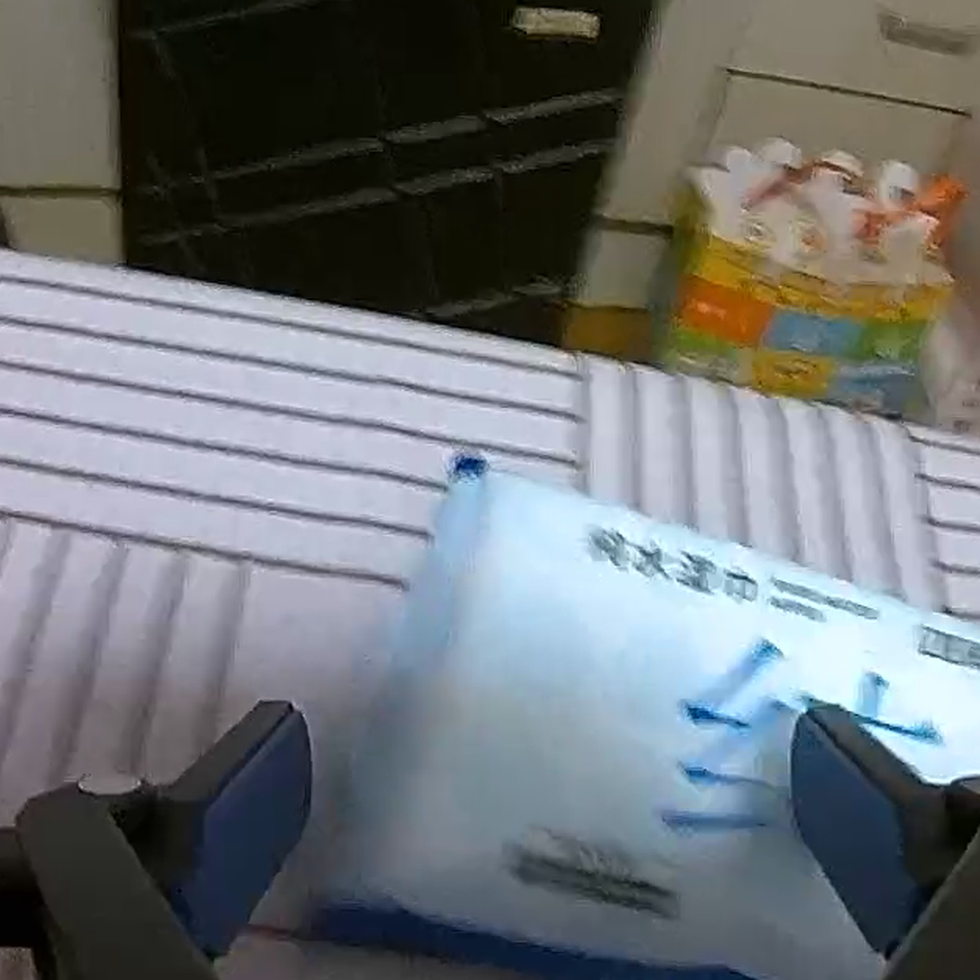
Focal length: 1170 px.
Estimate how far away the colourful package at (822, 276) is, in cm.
110.6
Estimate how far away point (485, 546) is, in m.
0.176
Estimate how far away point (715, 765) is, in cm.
15.3
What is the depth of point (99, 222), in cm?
103.4
